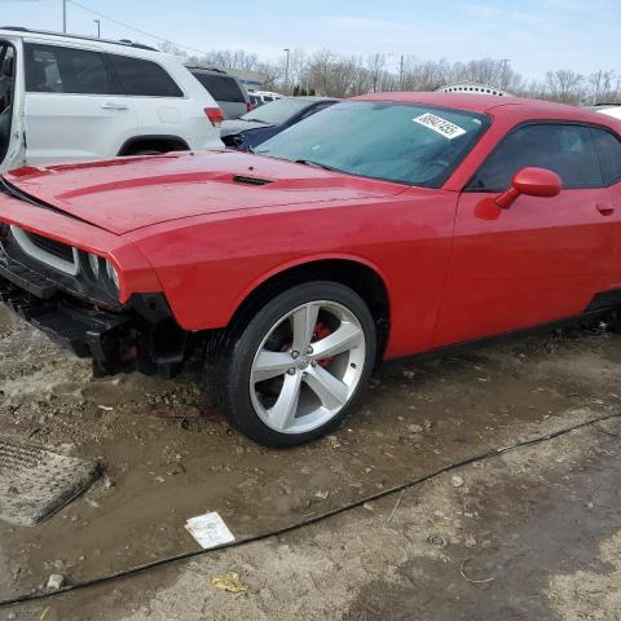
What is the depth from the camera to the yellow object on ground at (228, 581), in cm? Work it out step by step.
Opposite edges: (211, 582), (243, 583)
Actual size across the view: about 10.2 cm
Apparent size = sqrt((243 - 211)^2 + (583 - 582)^2) = 32 px
Focal length: about 690 px
Distance = focal length * actual size / apparent size = 690 * 10.2 / 32 = 219.9 cm
